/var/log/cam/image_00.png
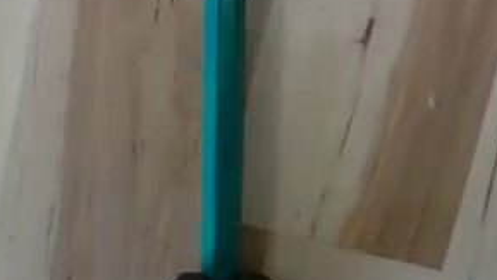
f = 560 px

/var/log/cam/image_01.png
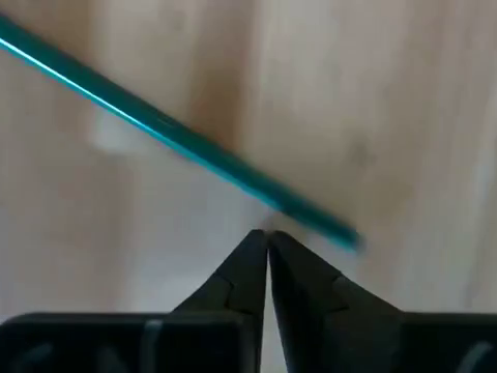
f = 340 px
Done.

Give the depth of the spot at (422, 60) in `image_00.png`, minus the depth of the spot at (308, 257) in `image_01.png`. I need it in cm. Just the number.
2.0
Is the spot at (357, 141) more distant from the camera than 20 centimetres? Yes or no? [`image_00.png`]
no
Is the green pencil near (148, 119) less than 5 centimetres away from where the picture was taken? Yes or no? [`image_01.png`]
no
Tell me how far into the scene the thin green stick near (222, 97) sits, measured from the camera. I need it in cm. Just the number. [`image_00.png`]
9.9
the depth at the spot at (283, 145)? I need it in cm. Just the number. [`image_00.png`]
10.2
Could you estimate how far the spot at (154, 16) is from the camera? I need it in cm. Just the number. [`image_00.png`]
10.1
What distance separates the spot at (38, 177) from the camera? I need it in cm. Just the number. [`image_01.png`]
9.4
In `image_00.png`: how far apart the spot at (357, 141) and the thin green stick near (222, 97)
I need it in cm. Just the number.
2.5
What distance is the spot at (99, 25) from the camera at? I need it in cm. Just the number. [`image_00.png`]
10.0
